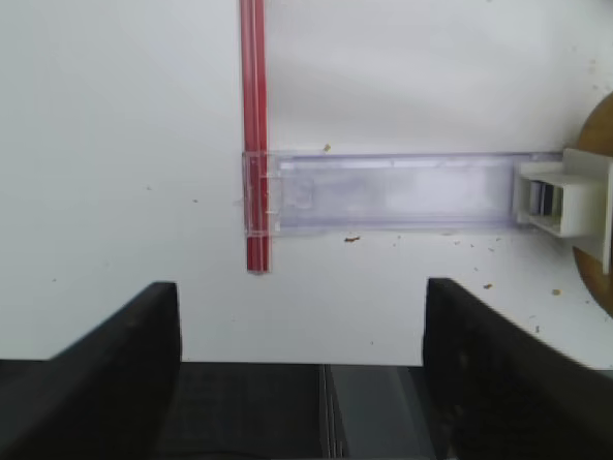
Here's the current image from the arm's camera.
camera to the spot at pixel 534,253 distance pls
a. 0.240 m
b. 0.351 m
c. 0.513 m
a
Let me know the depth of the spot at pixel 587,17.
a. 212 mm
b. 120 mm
a
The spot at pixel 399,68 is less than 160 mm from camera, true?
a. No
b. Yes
a
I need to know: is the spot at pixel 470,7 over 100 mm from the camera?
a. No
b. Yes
b
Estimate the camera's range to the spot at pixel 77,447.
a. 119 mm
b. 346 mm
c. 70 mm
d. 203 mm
c
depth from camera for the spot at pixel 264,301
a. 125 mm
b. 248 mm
b
